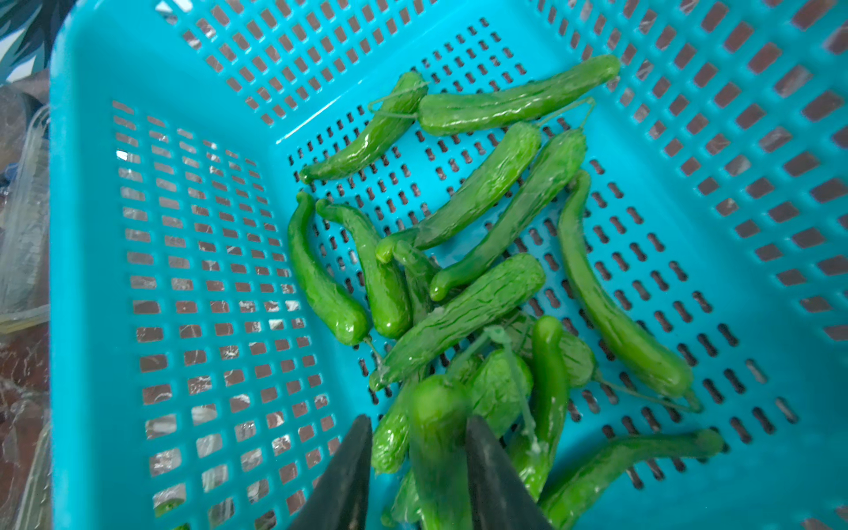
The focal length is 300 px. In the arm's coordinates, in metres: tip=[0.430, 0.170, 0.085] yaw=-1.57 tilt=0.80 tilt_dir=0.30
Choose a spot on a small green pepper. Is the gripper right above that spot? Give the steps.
Small green pepper: at (384, 277)
Going straight down, the gripper lands at: (418, 431)
Gap right in the image ≈ -0.039 m
Gap up in the image ≈ 0.064 m
Image right, in the arm's axes = (cos(yaw), sin(yaw)) = (cos(-1.57), sin(-1.57)) = (0.001, -1.000)
Image up, in the arm's axes = (-sin(yaw), cos(yaw)) = (1.000, 0.001)
Move = gap right * image right + gap up * image up = -0.039 * (0.001, -1.000) + 0.064 * (1.000, 0.001) = (0.064, 0.039) m
Target = tip + move = (0.430, 0.170) + (0.064, 0.039) = (0.494, 0.209) m
Distance to move = sqrt(0.064^2 + 0.039^2) = 0.075 m
Lined up (within 0.02 m)? 0.075 >= 0.02, so no
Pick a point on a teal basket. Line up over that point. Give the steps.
Teal basket: at (210, 391)
Going straight down, the gripper lands at: (418, 431)
Gap right in the image ≈ -0.098 m
Gap up in the image ≈ 0.007 m
Image right, in the arm's axes = (cos(yaw), sin(yaw)) = (cos(-1.57), sin(-1.57)) = (0.001, -1.000)
Image up, in the arm's axes = (-sin(yaw), cos(yaw)) = (1.000, 0.001)
Move = gap right * image right + gap up * image up = -0.098 * (0.001, -1.000) + 0.007 * (1.000, 0.001) = (0.007, 0.098) m
Target = tip + move = (0.430, 0.170) + (0.007, 0.098) = (0.437, 0.268) m
Distance to move = sqrt(0.007^2 + 0.098^2) = 0.098 m
Lined up before the move (within 0.02 m)? 0.098 >= 0.02, so no
